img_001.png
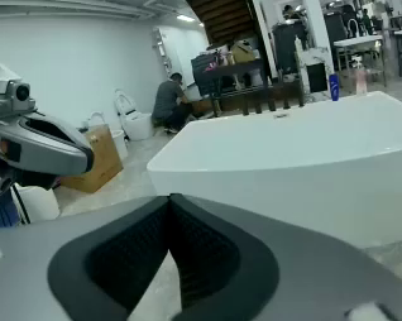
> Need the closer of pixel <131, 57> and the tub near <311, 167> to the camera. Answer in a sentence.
The nearer one is the tub near <311, 167>.
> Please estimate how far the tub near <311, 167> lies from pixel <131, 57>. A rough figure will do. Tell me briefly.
About 417 centimetres.
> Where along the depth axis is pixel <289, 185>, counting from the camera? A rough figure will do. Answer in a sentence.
It's roughly 84 centimetres from the lens.
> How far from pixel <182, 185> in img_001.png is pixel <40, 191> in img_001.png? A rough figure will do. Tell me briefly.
Looks like 157 centimetres.
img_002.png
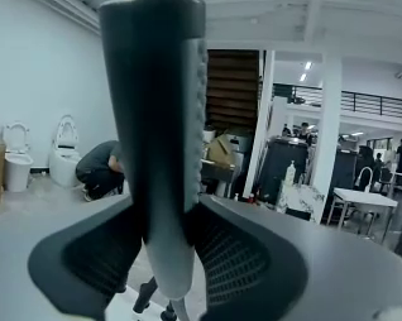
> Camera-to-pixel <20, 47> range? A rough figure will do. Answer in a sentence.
The camera is 154 centimetres from pixel <20, 47>.
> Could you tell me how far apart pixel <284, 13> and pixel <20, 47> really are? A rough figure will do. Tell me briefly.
Straight line: 361 centimetres.
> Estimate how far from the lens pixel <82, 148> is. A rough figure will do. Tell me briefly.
Looks like 313 centimetres.
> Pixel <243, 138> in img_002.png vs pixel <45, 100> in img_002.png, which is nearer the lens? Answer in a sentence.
That's pixel <45, 100> in img_002.png.
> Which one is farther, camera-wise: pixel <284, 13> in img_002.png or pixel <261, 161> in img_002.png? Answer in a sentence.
Pixel <261, 161> in img_002.png, it's more distant.
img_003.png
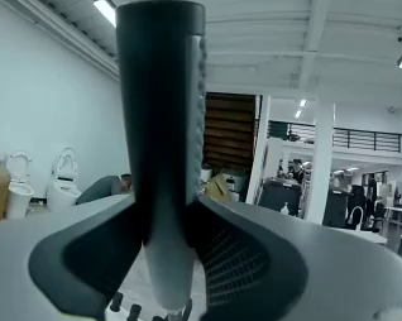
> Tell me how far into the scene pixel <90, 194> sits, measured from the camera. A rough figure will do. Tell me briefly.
About 236 centimetres.
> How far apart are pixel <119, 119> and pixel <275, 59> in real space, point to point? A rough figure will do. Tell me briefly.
About 320 centimetres apart.
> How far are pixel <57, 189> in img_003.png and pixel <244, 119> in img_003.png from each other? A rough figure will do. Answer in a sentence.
That's roughly 362 centimetres.
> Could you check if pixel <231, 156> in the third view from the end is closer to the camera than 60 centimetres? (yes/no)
no
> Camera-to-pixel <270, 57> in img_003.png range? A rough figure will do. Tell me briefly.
237 centimetres, roughly.
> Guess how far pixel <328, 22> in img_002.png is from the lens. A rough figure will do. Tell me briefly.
192 centimetres from the camera.
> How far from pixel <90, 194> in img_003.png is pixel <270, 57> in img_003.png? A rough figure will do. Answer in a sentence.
It's about 309 centimetres.
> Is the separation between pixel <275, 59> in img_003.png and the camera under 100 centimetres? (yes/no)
no
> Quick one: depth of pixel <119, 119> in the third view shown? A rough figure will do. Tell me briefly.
377 centimetres, roughly.
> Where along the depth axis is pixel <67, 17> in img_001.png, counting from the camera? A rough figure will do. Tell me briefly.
Depth: 209 centimetres.
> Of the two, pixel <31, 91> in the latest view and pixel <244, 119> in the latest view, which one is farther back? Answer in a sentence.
That would be pixel <244, 119> in the latest view.
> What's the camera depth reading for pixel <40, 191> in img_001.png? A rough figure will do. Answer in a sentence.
It's 156 centimetres away.
